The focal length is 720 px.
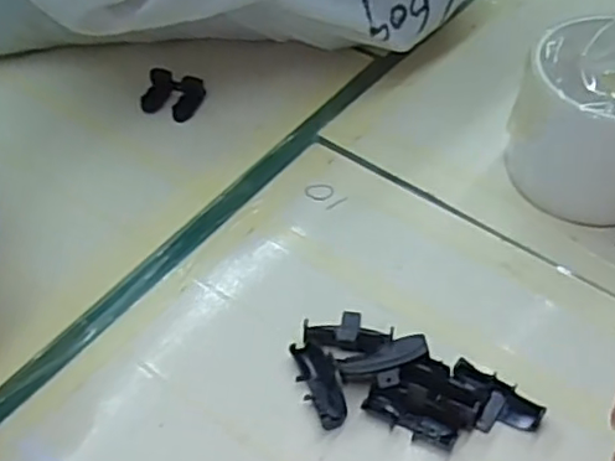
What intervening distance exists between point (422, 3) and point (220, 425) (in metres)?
0.266

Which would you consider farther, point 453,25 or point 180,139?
point 453,25

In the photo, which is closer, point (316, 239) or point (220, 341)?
point (220, 341)

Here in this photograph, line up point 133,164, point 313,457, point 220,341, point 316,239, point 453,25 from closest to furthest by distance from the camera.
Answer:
point 313,457
point 220,341
point 316,239
point 133,164
point 453,25

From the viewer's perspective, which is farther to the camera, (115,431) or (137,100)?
(137,100)

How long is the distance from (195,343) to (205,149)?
139mm

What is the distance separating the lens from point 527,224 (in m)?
0.382

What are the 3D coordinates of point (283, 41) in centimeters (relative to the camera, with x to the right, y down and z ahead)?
(-1.6, -12.2, 46.4)

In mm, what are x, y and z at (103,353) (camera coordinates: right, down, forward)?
(-96, 58, 337)

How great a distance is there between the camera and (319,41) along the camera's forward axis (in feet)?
1.461

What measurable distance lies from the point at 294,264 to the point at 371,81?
0.518ft

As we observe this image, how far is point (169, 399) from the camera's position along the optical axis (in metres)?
0.321

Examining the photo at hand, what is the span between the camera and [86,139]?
43.3 cm

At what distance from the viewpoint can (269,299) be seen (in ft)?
1.153

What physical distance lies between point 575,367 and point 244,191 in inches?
7.59

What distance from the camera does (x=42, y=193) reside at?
1.337 feet

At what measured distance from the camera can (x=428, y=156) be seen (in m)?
0.413

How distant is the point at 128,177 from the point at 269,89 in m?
0.108

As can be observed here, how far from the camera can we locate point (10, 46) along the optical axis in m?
0.467

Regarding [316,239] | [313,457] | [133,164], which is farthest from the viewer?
[133,164]

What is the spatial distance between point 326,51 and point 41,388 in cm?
26.7

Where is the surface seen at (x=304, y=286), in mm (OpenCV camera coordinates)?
(-2, 28, 355)

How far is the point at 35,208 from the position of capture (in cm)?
40.3
